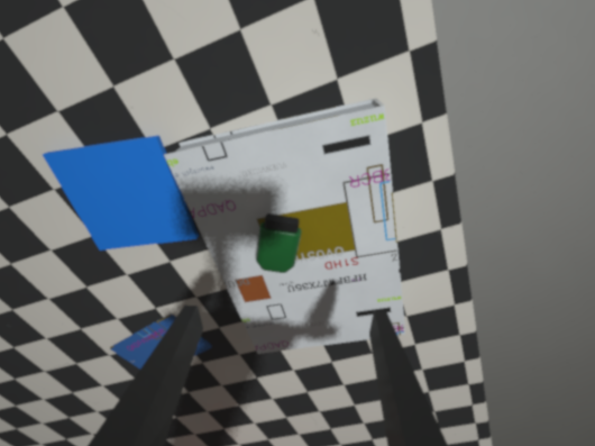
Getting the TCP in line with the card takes 14.1cm to the left and 13.2cm down.
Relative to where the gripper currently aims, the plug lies 0.8cm to the left and 0.8cm up.
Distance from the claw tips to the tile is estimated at 14.1cm.
